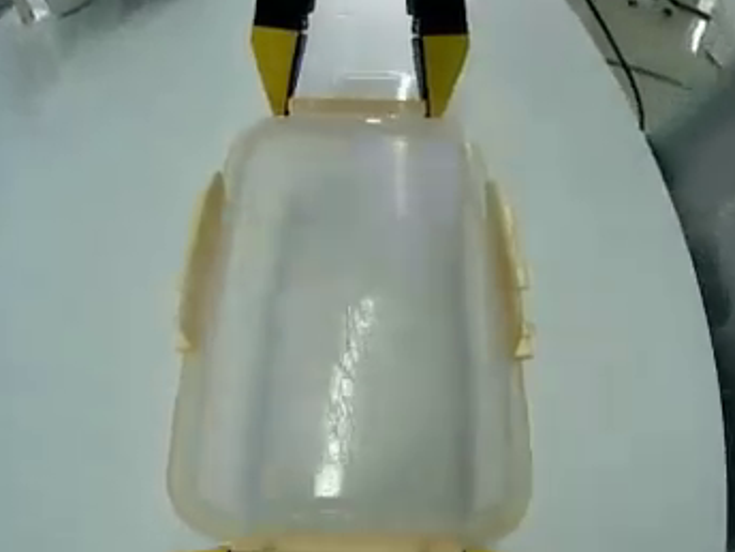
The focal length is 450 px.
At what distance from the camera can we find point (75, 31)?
517 mm

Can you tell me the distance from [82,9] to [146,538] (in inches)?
32.31

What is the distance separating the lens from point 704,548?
16.7cm

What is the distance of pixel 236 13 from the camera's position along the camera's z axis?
1.494 feet

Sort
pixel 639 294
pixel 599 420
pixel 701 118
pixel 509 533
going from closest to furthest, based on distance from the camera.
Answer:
pixel 509 533
pixel 599 420
pixel 639 294
pixel 701 118

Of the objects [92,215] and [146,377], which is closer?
[146,377]

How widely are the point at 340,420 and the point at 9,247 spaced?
32.7 centimetres

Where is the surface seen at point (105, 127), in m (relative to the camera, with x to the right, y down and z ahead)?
(-0.239, -0.148, 0.357)

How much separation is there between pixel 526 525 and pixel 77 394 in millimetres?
263

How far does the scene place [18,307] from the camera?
261mm

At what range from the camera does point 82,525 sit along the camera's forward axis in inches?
7.32

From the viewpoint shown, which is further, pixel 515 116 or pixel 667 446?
pixel 515 116

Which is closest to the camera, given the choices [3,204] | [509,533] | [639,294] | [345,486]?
[345,486]

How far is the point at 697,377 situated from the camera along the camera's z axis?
220mm

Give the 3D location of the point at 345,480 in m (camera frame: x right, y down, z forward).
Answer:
(-0.008, 0.074, 0.152)

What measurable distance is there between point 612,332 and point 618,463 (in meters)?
0.076

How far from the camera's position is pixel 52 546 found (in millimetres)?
177

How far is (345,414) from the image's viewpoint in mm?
167

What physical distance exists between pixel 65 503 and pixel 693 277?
0.427m

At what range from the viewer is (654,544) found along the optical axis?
17.3 cm

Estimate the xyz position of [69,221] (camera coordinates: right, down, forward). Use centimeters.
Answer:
(-23.1, -5.1, 29.8)

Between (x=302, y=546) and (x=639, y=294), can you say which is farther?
(x=639, y=294)

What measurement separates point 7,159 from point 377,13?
42.2cm
